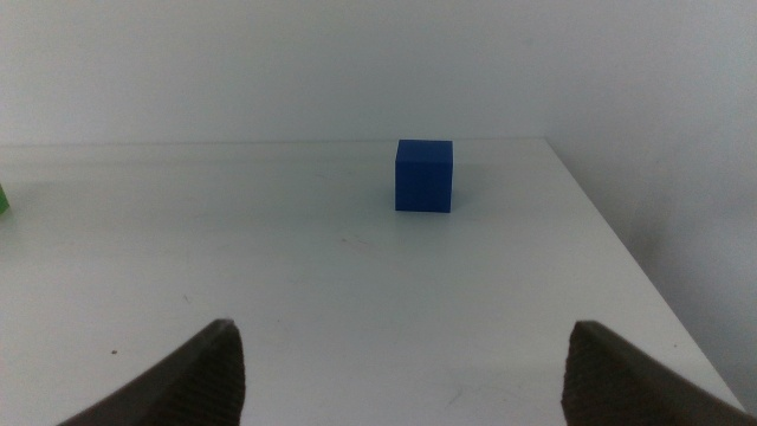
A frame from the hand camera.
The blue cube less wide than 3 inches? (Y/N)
Y.
